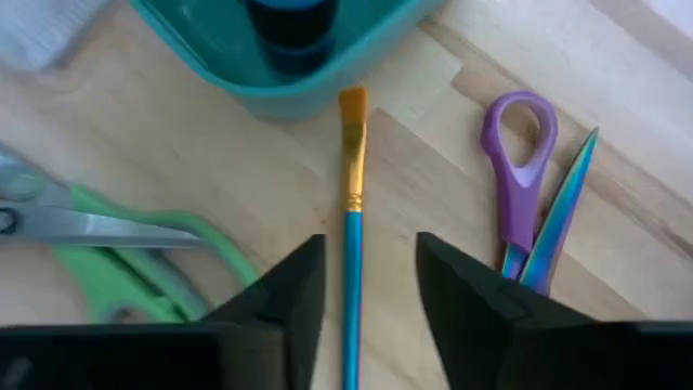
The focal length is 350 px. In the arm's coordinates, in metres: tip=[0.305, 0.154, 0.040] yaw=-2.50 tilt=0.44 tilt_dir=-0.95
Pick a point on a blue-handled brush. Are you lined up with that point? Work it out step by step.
Blue-handled brush: at (352, 232)
Spot straight below the gripper: (366, 241)
Offset right in the picture ~ -0.007 m
Offset up in the picture ~ 0.004 m
Picture right, in the arm's axes = (cos(yaw), sin(yaw)) = (cos(-2.50), sin(-2.50)) = (-0.801, -0.598)
Picture up, in the arm's axes = (-sin(yaw), cos(yaw)) = (0.598, -0.801)
Move = offset right * picture right + offset up * picture up = -0.007 * (-0.801, -0.598) + 0.004 * (0.598, -0.801) = (0.008, 0.001) m
Target = tip + move = (0.305, 0.154) + (0.008, 0.001) = (0.313, 0.155) m
Distance to move = sqrt(0.008**2 + 0.001**2) = 0.008 m
Lined up (within 0.02 m)? 0.008 < 0.02, so yes
